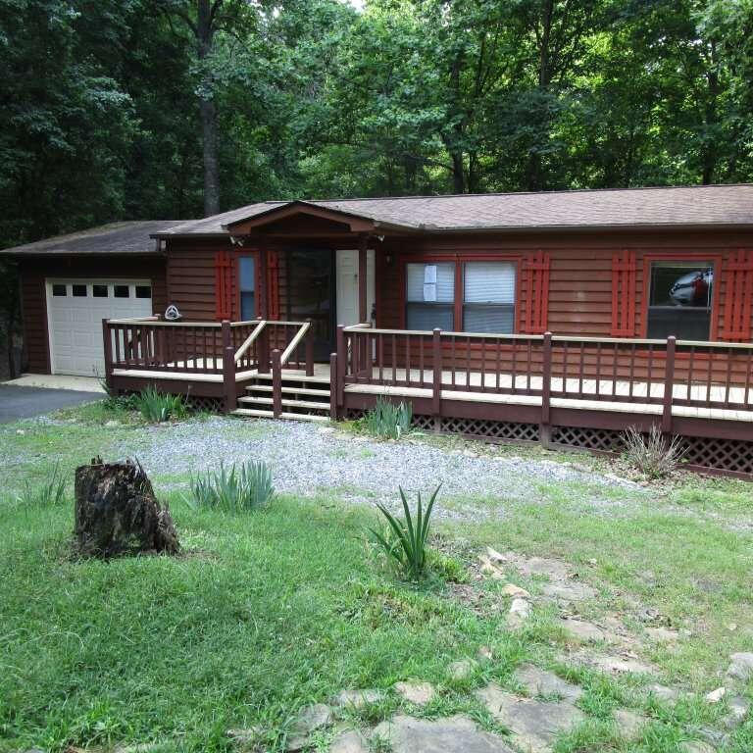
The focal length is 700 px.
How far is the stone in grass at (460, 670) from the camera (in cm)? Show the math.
Opposite edges: (447, 671), (477, 665)
Actual size ≈ 13.1 cm
Size in pixels = √((477 - 447)² + (671 - 665)²) = 31 px
Depth = focal length · actual size / size in pixels = 700 · 13.1 / 31 = 295.8 cm
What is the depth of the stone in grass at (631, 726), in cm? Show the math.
Opposite edges: (614, 721), (646, 721)
Actual size ≈ 12.4 cm
Size in pixels = 646 - 614 = 32 px
Depth = focal length · actual size / size in pixels = 700 · 12.4 / 32 = 271.2 cm
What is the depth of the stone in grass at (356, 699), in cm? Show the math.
Opposite edges: (335, 700), (381, 698)
Actual size ≈ 18.2 cm
Size in pixels = √((381 - 335)² + (700 - 698)²) = 46 px
Depth = focal length · actual size / size in pixels = 700 · 18.2 / 46 = 277.0 cm
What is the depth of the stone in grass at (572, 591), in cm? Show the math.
Opposite edges: (541, 589), (596, 593)
Actual size ≈ 32.7 cm
Size in pixels = √((596 - 541)² + (593 - 589)²) = 55 px
Depth = focal length · actual size / size in pixels = 700 · 32.7 / 55 = 416.2 cm
